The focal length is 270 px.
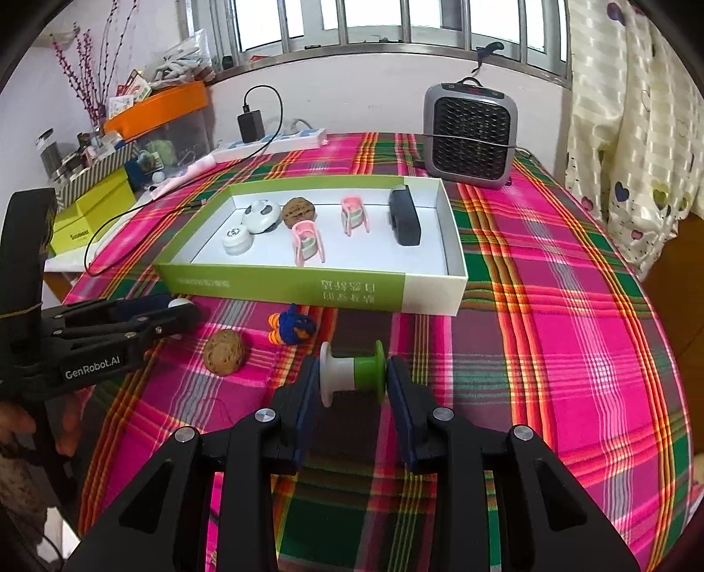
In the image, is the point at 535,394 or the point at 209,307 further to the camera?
the point at 209,307

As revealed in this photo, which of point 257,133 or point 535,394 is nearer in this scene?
point 535,394

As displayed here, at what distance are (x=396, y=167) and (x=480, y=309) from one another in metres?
0.265

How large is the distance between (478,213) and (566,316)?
0.146 meters

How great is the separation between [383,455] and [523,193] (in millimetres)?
359

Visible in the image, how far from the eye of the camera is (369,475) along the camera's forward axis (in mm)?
110

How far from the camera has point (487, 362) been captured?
14.7cm

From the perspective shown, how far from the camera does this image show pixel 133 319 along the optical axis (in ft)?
0.407

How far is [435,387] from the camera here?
5.54 inches

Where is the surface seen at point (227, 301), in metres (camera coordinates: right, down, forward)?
(-0.097, 0.005, 0.199)

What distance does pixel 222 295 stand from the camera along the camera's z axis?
19.4 centimetres

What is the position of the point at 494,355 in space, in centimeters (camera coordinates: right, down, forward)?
(9.0, 3.8, 14.9)

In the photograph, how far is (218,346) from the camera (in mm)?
142

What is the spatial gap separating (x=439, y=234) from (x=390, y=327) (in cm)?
11.1

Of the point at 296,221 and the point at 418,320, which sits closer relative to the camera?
the point at 418,320

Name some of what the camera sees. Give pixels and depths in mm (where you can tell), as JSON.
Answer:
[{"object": "white-and-green plastic spool", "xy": [352, 373], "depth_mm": 124}, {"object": "barred window", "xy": [387, 26]}]

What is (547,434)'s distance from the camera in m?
0.108

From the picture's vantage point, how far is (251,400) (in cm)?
14.2
